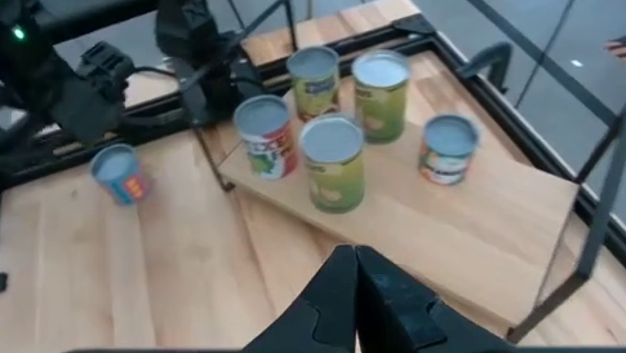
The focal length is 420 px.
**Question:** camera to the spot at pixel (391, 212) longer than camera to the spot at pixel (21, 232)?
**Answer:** no

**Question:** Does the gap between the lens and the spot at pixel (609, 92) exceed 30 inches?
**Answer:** yes

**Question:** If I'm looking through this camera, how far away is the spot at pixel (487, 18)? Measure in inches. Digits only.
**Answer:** 88.0

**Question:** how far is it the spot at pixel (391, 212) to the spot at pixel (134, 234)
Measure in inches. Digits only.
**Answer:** 13.4

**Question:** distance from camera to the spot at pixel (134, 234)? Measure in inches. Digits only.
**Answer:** 22.2

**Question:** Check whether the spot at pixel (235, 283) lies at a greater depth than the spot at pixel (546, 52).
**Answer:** no

